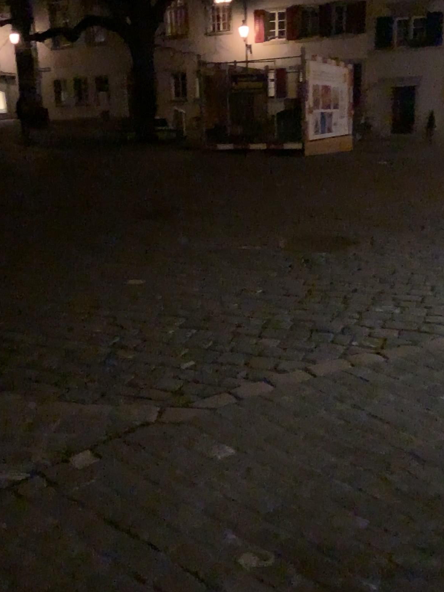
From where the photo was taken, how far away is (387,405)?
2.54 m

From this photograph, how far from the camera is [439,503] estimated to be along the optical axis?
1.88 metres

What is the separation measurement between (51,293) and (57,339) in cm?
92

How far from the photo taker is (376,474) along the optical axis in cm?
206

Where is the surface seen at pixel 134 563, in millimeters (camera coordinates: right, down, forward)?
(-243, 744, 1699)

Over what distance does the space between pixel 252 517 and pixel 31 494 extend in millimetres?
767

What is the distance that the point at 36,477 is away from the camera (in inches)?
85.8

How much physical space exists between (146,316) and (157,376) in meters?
0.90

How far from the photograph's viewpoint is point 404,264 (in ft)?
15.3

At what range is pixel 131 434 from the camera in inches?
96.4

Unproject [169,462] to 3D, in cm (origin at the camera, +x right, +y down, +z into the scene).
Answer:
(-19, 61, 222)

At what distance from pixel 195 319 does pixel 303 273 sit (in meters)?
1.20

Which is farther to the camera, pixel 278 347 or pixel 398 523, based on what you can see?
pixel 278 347

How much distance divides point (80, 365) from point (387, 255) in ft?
9.24

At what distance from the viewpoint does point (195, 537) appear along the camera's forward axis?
1793 millimetres

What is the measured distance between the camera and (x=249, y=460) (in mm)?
2204

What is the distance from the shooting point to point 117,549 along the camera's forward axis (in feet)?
5.79

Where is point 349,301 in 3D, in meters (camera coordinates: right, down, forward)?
(0.83, 0.04, 3.92)

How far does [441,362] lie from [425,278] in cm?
149
